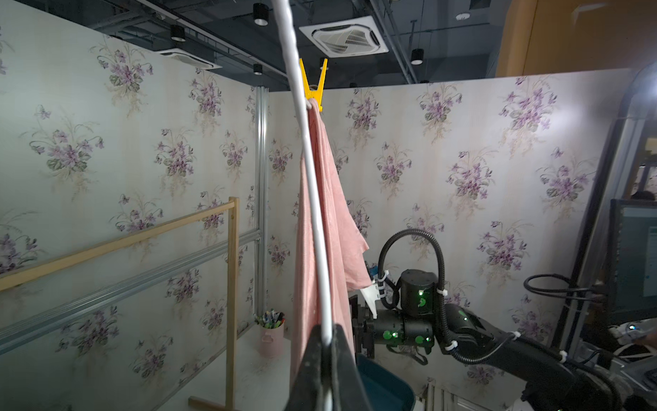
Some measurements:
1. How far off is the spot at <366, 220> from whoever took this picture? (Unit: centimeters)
Estimated at 86.1 centimeters.
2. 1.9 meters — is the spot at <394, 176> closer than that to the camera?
Yes
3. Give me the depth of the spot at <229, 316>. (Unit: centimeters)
I'd estimate 63.9 centimeters.
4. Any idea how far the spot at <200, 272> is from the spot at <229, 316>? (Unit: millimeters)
Somewhere around 272 millimeters.
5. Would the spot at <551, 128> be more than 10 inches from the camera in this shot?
Yes
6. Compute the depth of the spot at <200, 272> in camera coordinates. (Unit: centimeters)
Approximately 83.4 centimeters.
